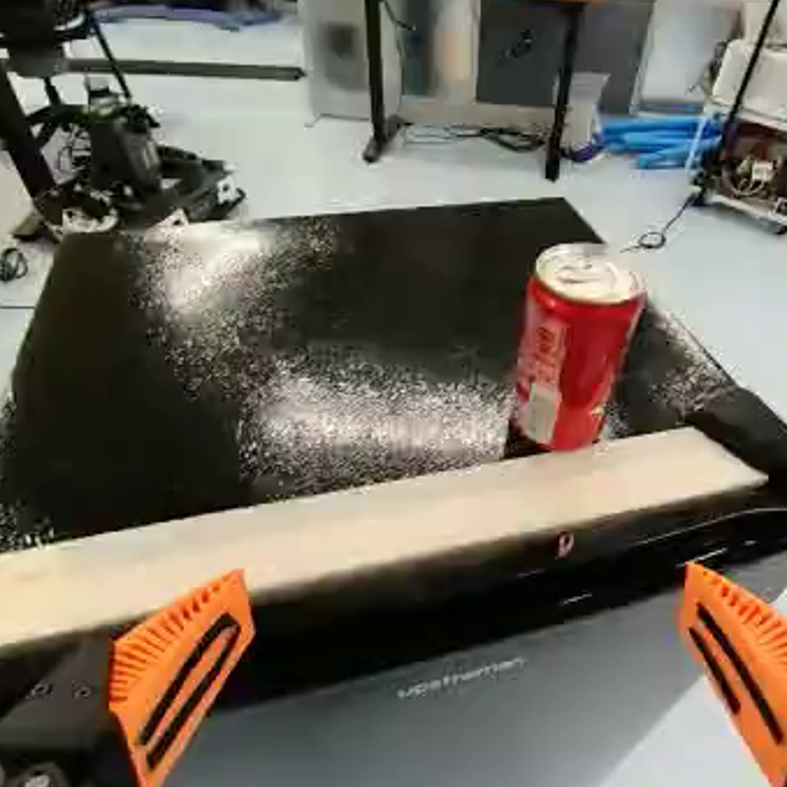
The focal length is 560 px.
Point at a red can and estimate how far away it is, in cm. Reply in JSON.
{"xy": [586, 300], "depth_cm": 25.6}
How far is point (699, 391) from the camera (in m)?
0.377
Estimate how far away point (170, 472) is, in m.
0.300
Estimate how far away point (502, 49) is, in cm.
272.8
